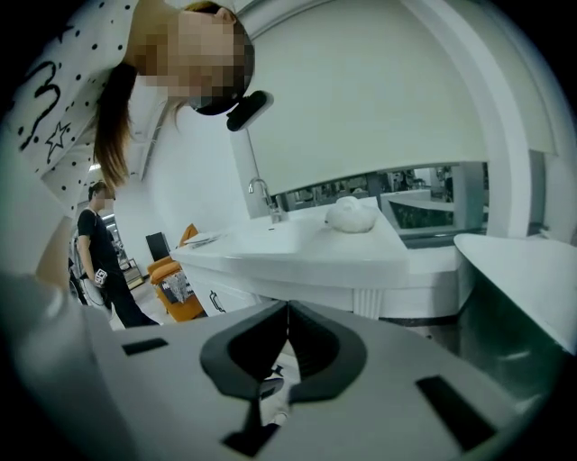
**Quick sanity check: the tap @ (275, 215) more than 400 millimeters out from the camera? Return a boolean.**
True

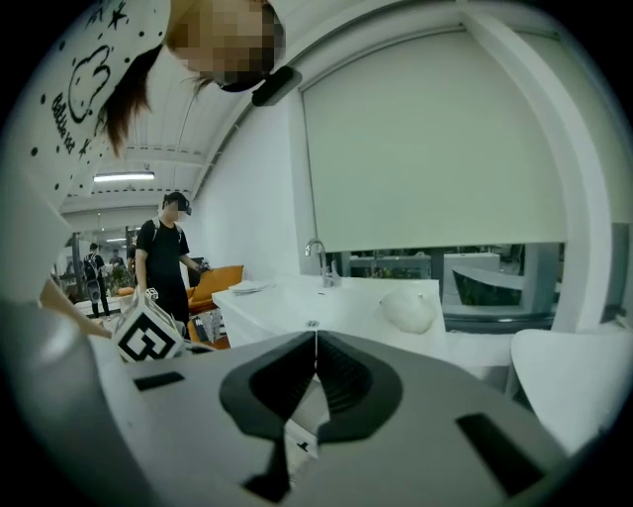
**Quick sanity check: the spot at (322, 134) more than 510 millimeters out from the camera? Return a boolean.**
True

